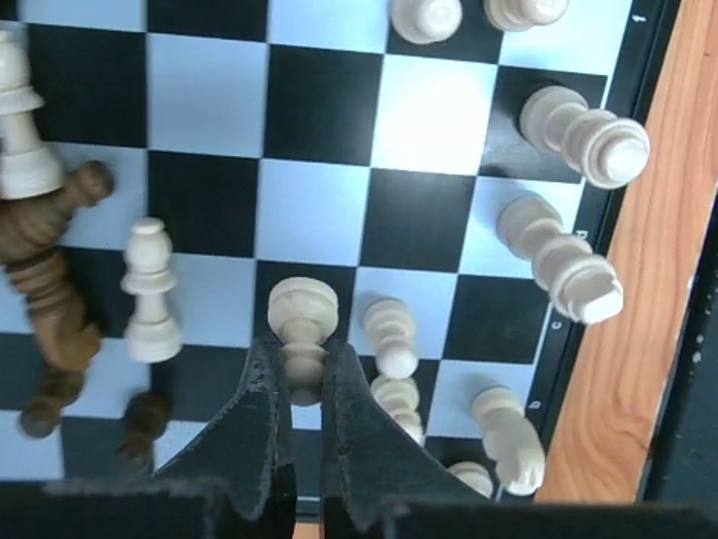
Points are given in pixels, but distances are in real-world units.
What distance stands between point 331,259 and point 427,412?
6.7cm

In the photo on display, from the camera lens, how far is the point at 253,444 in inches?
3.38

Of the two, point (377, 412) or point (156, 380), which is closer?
point (377, 412)

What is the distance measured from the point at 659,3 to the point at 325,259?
0.379ft

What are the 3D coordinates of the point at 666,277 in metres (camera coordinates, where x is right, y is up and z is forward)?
(0.107, -0.003, 0.237)

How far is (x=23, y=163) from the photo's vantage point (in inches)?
6.66

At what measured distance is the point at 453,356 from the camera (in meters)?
0.223

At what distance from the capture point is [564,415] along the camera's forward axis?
25.8cm

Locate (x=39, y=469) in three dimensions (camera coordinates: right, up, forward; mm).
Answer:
(-114, -71, 228)

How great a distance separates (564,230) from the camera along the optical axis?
0.625 feet

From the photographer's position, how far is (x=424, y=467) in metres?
0.082

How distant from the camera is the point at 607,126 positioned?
15.0 centimetres

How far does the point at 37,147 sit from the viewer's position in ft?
0.564

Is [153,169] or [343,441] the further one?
[153,169]

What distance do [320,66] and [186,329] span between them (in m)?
0.092

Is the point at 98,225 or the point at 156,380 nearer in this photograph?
the point at 98,225

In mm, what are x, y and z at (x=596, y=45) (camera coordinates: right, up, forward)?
(64, 61, 185)

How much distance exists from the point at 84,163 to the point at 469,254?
0.115 metres

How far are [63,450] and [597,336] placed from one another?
0.195m

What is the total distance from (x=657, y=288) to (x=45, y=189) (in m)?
0.202

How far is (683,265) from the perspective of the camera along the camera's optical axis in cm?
23.5

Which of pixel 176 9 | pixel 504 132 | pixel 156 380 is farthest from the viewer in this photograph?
pixel 156 380

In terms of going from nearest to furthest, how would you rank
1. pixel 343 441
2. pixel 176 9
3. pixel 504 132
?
pixel 343 441 → pixel 176 9 → pixel 504 132
